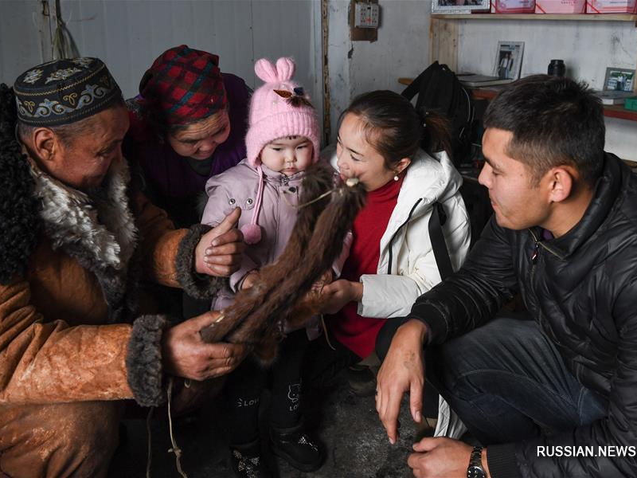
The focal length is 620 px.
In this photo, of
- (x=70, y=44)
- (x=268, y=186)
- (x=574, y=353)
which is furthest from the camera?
(x=70, y=44)

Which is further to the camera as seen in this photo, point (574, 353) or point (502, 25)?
point (502, 25)

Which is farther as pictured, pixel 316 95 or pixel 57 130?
pixel 316 95

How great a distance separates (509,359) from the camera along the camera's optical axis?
192cm

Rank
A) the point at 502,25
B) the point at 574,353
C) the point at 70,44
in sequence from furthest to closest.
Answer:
the point at 502,25 → the point at 70,44 → the point at 574,353

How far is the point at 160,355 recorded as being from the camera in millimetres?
1547

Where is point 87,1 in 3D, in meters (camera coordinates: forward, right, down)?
(3.53, -1.32, -1.35)

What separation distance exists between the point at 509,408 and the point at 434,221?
0.67 meters

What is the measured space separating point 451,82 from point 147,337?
119 inches

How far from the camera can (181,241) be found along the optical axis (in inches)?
80.6

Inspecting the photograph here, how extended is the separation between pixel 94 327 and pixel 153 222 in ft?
2.07

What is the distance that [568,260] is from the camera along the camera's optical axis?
159 cm

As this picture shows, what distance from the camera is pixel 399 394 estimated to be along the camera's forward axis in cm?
164

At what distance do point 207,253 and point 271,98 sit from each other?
0.56 meters

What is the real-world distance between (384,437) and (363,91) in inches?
114

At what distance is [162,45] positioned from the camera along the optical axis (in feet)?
12.7

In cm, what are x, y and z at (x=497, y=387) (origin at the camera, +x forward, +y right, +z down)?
(192, 56, 46)

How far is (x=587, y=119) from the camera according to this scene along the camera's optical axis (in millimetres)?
1518

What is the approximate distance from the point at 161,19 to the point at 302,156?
223 cm

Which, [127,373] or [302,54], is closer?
[127,373]

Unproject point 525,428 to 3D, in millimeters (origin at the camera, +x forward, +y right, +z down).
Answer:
(1923, 647, 592)

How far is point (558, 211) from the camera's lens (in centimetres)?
159

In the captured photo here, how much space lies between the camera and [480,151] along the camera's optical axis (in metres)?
4.14
